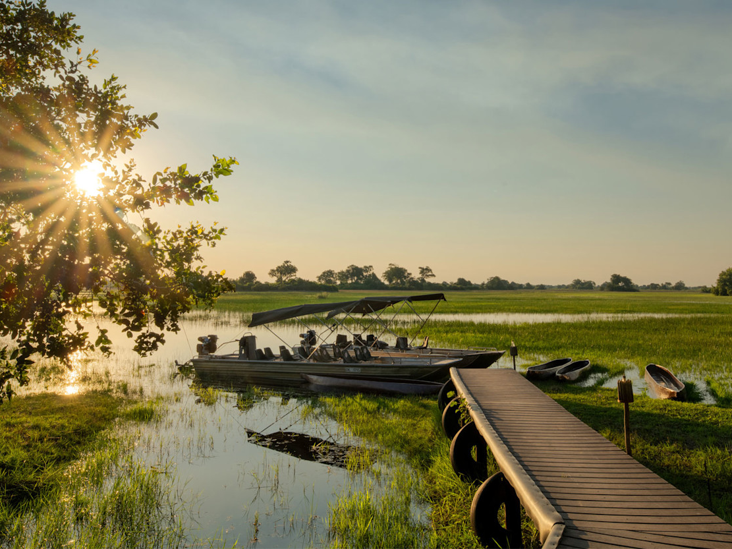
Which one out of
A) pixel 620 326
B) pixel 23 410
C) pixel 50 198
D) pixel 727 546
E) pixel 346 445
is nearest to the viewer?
pixel 727 546

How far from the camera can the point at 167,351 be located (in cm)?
2393

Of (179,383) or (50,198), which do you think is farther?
(179,383)

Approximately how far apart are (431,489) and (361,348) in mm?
8301

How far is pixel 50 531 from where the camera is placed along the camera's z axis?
6100 mm

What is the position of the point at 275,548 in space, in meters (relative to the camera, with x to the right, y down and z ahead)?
(-1.05, 3.27, 5.89)

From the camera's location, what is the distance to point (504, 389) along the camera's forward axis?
9451 mm

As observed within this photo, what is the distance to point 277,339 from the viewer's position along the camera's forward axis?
91.9ft

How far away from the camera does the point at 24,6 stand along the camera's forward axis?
540 cm

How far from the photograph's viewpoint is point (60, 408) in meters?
11.9

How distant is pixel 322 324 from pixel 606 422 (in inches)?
1049

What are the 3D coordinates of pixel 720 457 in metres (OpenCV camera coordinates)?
(5.58, 2.87, 7.20)

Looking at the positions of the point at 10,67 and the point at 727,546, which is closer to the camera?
the point at 727,546

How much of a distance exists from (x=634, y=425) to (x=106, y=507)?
9106mm

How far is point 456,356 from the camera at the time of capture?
1560 cm

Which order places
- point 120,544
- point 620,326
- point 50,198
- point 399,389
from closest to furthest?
point 50,198
point 120,544
point 399,389
point 620,326

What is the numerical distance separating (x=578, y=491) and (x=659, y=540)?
3.25 ft

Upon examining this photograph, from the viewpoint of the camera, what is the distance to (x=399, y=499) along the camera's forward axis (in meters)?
6.82

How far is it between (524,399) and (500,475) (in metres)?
3.50

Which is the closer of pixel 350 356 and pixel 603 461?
pixel 603 461

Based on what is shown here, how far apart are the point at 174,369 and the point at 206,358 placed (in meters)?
3.02

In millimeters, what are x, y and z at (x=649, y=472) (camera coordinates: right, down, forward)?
(3193, 2218, 5203)

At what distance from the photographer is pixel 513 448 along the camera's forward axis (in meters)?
6.02
